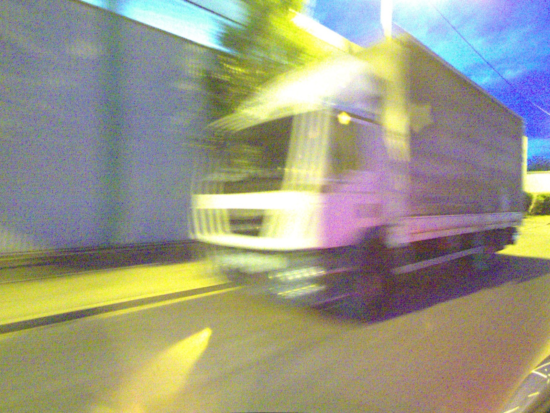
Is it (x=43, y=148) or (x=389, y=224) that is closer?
(x=389, y=224)

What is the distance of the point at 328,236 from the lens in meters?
3.97

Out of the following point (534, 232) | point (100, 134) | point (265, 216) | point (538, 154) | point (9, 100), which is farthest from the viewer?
point (538, 154)

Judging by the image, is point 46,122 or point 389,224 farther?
point 46,122

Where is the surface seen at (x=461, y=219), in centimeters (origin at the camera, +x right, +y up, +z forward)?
(343, -23, 636)

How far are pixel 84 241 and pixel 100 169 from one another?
1760mm

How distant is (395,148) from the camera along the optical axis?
4.88 m

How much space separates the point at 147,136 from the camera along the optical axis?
9.20 metres

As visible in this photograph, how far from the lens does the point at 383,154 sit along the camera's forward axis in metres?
5.14

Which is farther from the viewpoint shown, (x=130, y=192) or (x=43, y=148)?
(x=130, y=192)

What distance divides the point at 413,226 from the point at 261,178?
7.77 feet

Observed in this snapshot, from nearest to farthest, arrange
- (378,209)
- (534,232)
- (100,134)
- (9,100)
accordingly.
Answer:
1. (378,209)
2. (9,100)
3. (100,134)
4. (534,232)

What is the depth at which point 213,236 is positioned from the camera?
496cm

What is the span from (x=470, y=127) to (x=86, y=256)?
848 cm

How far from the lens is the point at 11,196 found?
7269mm

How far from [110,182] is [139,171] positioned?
869mm

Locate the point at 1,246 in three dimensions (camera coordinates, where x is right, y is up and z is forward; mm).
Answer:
(-5818, -822, 7167)

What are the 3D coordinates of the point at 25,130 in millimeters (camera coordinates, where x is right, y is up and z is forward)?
(-5488, 1609, 7384)

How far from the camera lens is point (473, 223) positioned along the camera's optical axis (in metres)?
6.77

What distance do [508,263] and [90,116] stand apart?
35.8ft

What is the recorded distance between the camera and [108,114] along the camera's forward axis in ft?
27.8

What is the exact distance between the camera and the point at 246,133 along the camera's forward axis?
4.95 meters

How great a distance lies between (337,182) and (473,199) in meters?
4.24
